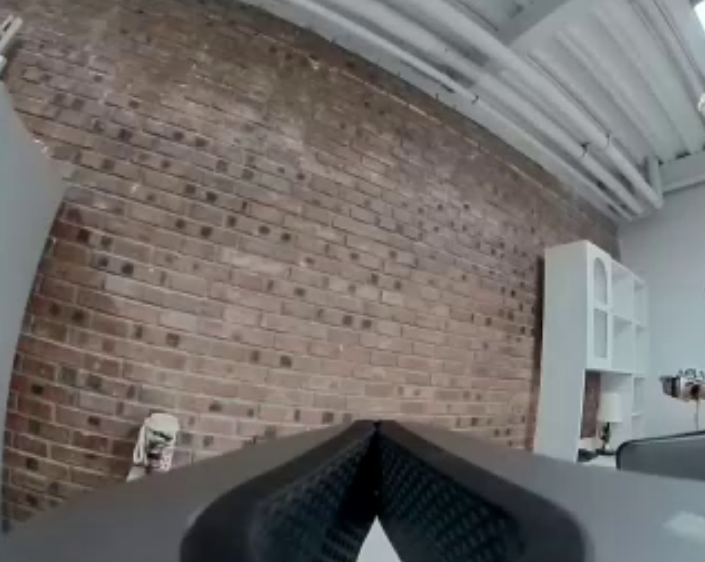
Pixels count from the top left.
Prompt: I'd like the distance from the camera to the spot at (270, 436). (in cm)
Response: approximately 101.8cm

Prompt: Depth-wise, which is further back, the spot at (608, 221) or the spot at (372, 27)?
Response: the spot at (608, 221)

Prompt: How far into the scene is the spot at (381, 263), counting from the camera (cm)?
Response: approximately 127.6cm

Prompt: Looking at this photo, what's the depth of the spot at (74, 232) (cm)?
Response: approximately 82.6cm

